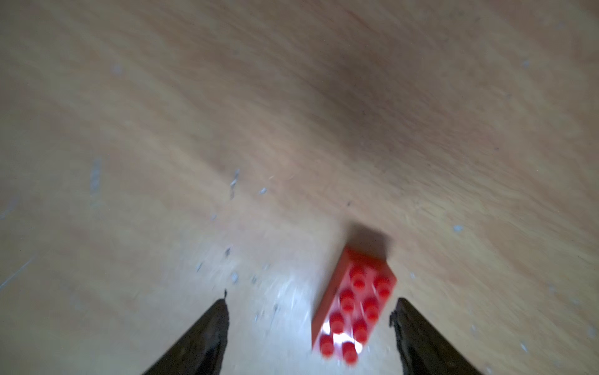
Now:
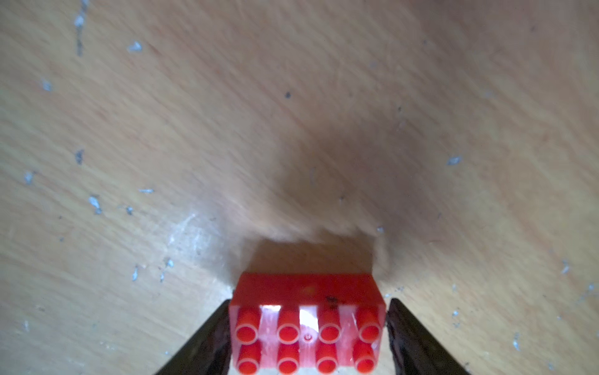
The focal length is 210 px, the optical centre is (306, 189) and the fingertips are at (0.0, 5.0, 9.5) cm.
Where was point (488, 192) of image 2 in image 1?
[483, 244]
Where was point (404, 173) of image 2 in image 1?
[425, 239]
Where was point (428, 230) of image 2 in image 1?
[445, 272]
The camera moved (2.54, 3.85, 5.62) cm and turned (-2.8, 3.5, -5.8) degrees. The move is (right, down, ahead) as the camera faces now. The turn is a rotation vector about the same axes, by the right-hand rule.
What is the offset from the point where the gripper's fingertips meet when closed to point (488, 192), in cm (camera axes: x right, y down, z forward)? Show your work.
Match in image 1: (483, 244)
Lens distortion: small, but non-square pixels can throw off triangulation
Depth by eye ≈ 9.6 cm
Right of the camera = (x - centre x) × depth / focal length = (488 - 306) × 9.6 / 210 = 8.3 cm
Down from the camera = (y - centre y) × depth / focal length = (192 - 189) × 9.6 / 210 = 0.1 cm
From the fingertips = (right, down, depth) - fingertips = (8.3, 0.1, 9.6) - (0.0, 5.0, 9.5) = (8.3, -4.9, 0.1) cm
Between the fingers? no
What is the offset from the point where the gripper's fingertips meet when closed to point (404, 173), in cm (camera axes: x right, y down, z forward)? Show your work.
Match in image 1: (425, 239)
Lens distortion: small, but non-square pixels can throw off triangulation
Depth by eye ≈ 9.2 cm
Right of the camera = (x - centre x) × depth / focal length = (404 - 306) × 9.2 / 210 = 4.3 cm
Down from the camera = (y - centre y) × depth / focal length = (173 - 189) × 9.2 / 210 = -0.7 cm
From the fingertips = (right, down, depth) - fingertips = (4.3, -0.7, 9.2) - (0.0, 5.0, 9.5) = (4.3, -5.7, -0.3) cm
Between the fingers? no
